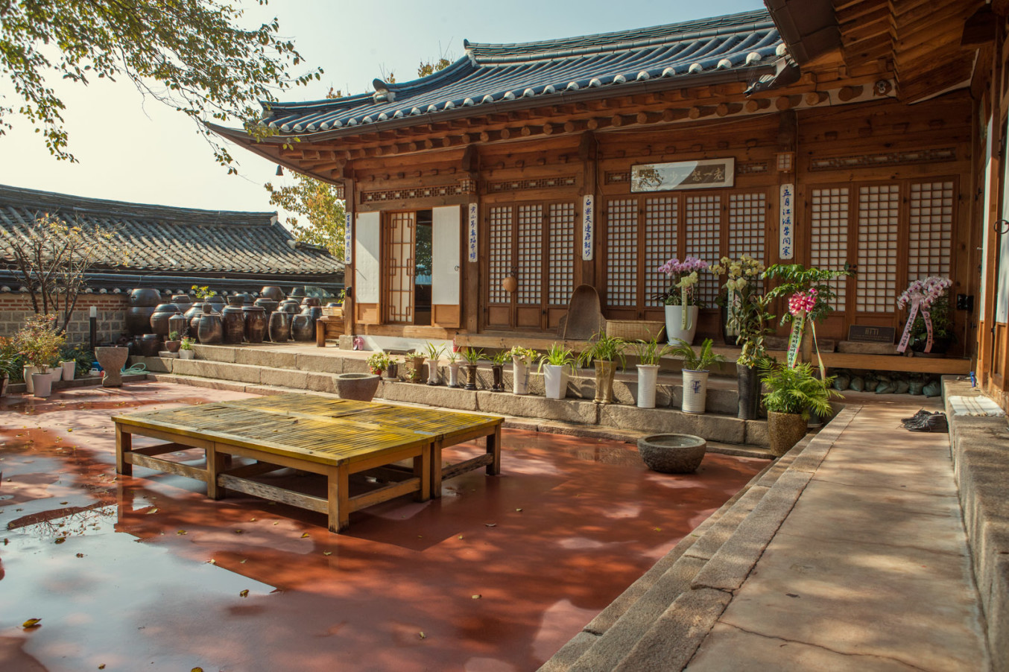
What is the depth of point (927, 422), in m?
4.87
